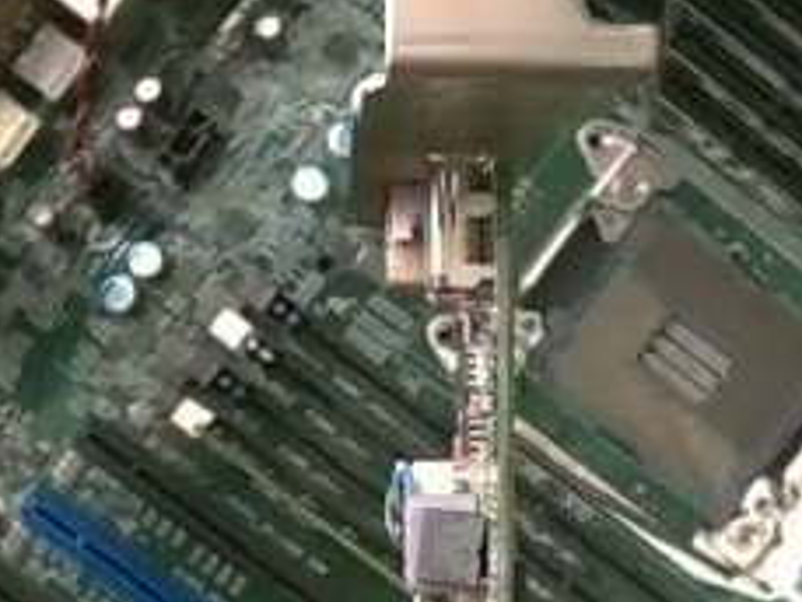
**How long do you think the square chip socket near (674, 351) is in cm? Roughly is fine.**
7

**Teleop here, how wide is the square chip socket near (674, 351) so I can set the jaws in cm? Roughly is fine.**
5

